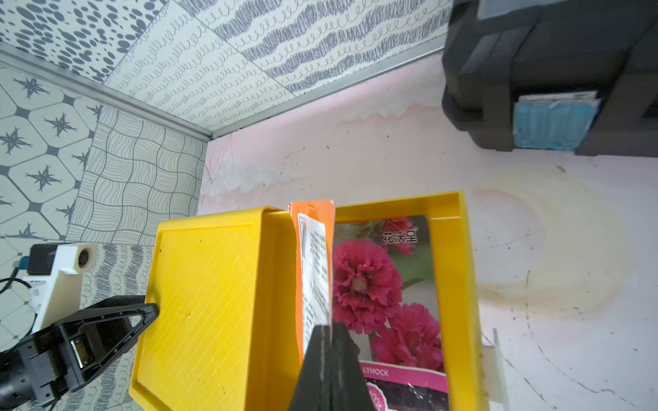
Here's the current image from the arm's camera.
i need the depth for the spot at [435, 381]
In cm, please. 18 centimetres
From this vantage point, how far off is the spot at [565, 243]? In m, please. 0.26 metres
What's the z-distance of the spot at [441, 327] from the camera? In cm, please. 18 centimetres
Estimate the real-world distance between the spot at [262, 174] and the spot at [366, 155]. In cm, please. 27 centimetres
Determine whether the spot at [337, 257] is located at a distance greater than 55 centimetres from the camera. no
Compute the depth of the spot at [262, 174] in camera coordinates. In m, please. 0.58 metres
